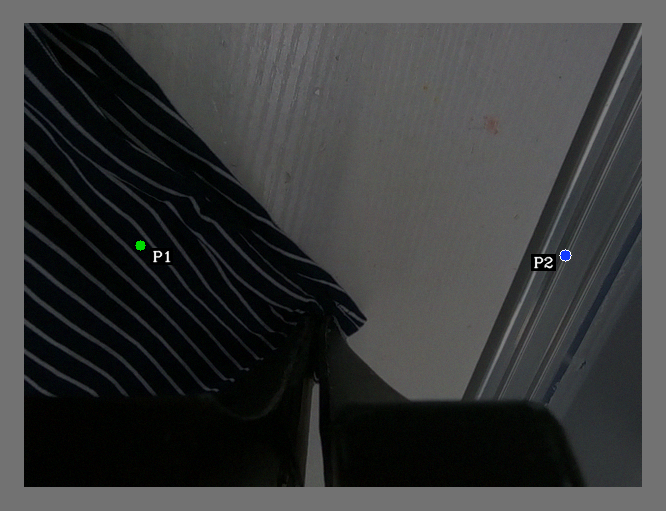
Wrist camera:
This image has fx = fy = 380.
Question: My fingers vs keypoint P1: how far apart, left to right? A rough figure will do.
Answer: left 53 mm

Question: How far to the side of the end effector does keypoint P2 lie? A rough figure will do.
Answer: right 123 mm

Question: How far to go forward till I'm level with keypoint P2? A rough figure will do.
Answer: 46 mm

